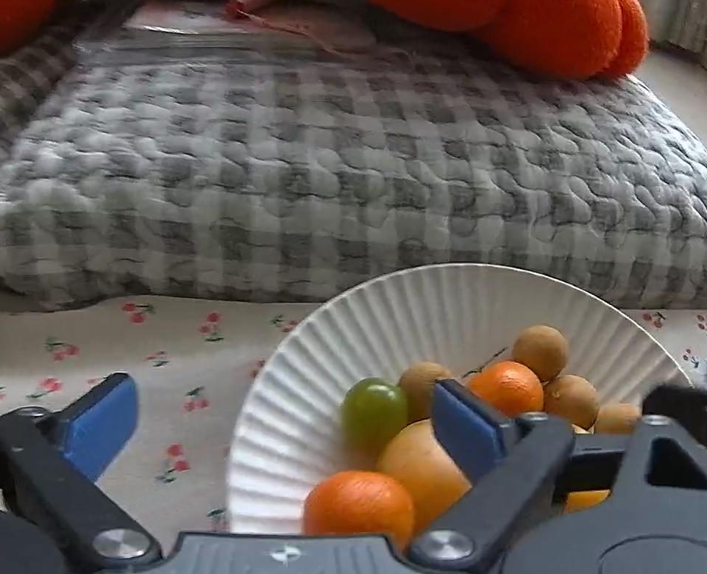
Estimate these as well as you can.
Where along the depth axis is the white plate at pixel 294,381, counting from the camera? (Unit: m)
0.217 m or so.

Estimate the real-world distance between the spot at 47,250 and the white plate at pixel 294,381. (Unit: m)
0.152 m

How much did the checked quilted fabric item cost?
The photo can't show what the checked quilted item cost.

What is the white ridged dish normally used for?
Holding or serving food

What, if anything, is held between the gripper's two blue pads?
Nothing

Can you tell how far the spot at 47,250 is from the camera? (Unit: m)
Depth: 0.255 m.

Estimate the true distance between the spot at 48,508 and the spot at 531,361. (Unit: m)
0.209 m

